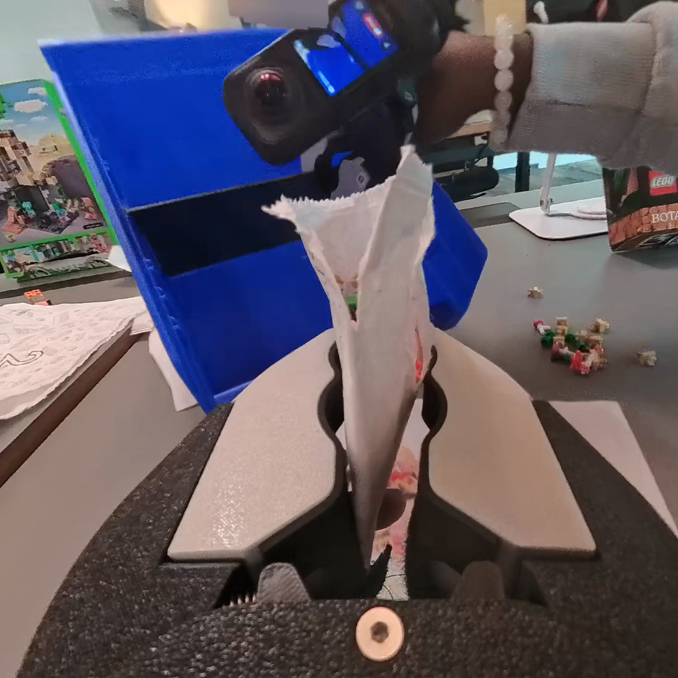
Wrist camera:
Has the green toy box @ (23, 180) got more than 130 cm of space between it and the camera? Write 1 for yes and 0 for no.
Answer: 0
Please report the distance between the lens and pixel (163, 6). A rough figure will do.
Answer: 544 cm.
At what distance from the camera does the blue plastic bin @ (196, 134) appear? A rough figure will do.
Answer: 37 cm.
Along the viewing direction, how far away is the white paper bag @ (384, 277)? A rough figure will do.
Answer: 7 cm.
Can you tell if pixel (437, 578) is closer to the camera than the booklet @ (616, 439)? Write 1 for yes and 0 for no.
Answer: 1
